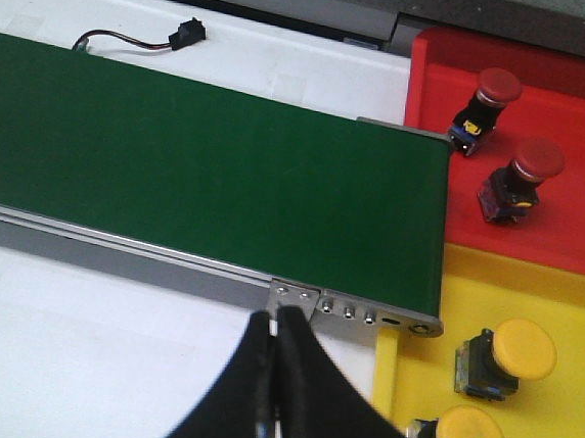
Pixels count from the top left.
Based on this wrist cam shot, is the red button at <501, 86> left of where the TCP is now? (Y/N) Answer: N
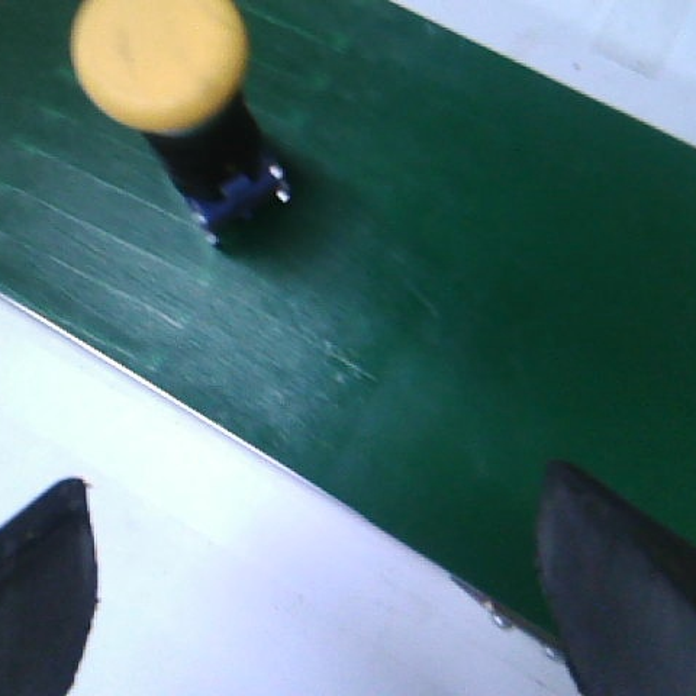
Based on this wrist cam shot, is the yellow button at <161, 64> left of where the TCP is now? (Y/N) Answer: Y
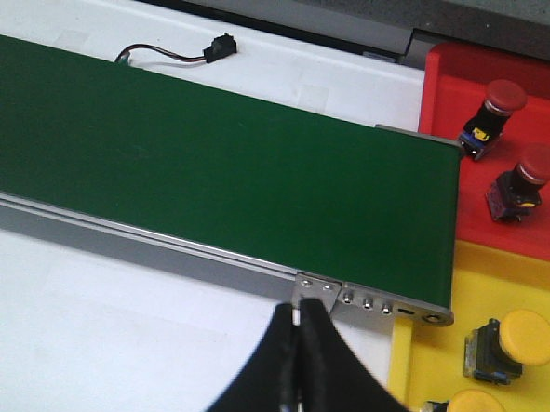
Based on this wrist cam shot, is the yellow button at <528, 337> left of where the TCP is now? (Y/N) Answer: N
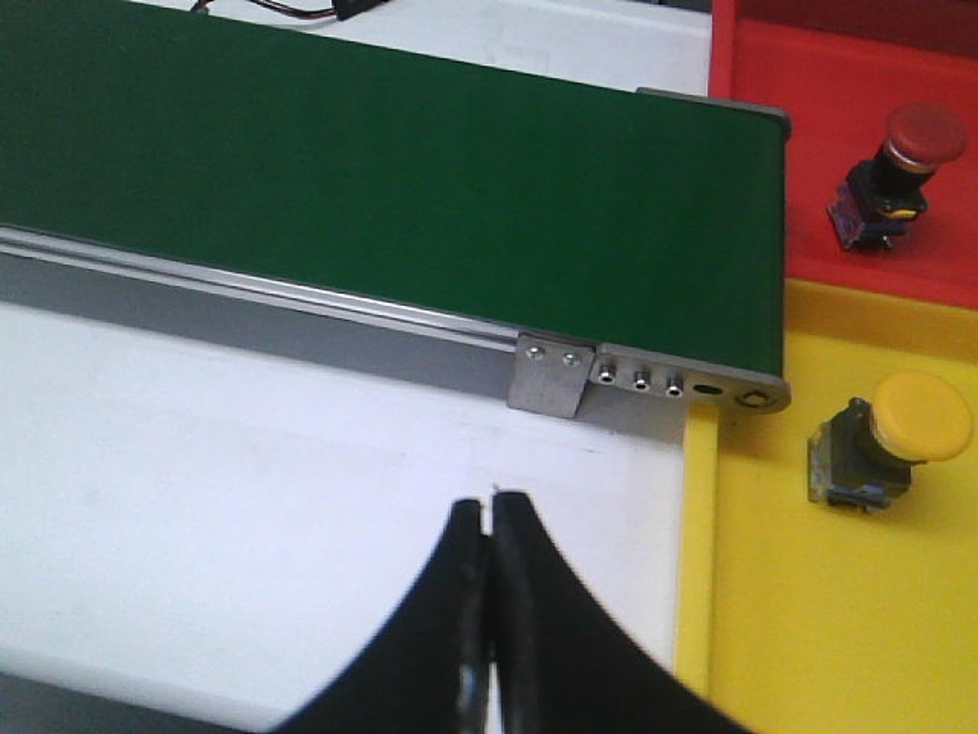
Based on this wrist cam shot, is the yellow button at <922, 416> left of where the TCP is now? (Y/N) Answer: N
